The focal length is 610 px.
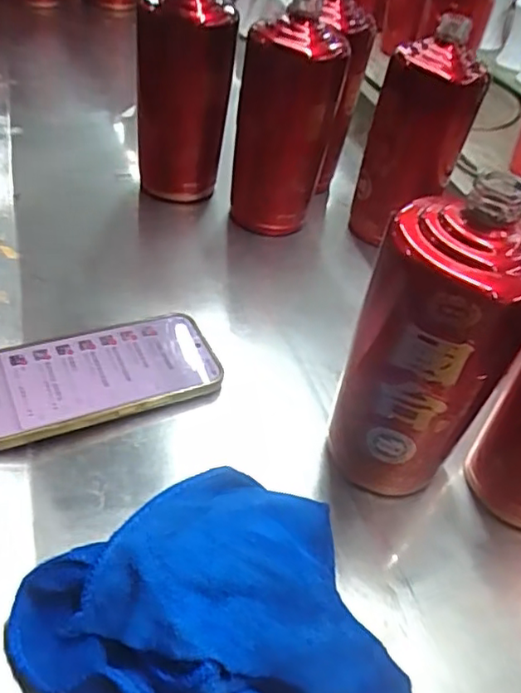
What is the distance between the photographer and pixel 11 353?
1.325ft

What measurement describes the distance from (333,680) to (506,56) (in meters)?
0.780

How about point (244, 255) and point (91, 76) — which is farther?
point (91, 76)

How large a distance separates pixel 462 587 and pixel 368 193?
1.158 feet

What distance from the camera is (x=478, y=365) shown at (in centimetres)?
29.1

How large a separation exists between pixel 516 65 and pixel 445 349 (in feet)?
2.190

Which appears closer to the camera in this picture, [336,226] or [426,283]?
[426,283]

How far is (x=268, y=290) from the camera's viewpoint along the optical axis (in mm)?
500

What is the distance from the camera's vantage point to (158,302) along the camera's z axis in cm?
48.1

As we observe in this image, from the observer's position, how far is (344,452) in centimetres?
37.5

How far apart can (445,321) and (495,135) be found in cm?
47.2

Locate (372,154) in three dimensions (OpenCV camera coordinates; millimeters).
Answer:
(100, -172, 544)

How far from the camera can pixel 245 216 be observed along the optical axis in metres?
0.569

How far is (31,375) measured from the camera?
0.398 m

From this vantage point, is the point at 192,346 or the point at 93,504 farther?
the point at 192,346

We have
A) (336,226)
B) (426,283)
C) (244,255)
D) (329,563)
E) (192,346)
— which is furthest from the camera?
(336,226)

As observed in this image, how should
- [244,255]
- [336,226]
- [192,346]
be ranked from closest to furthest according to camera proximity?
[192,346]
[244,255]
[336,226]

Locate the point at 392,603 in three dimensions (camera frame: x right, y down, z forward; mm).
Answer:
(72, 139, 332)

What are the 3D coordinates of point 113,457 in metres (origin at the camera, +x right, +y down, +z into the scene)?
(-0.091, 0.068, 0.378)

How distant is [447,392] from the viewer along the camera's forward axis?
304 millimetres

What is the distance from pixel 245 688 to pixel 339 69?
16.35 inches

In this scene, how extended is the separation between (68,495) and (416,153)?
0.394 m

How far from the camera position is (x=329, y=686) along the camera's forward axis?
0.278 metres
